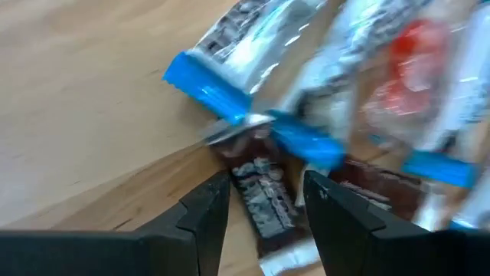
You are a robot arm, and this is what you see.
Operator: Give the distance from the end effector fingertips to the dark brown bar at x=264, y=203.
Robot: Something like 0.9 centimeters.
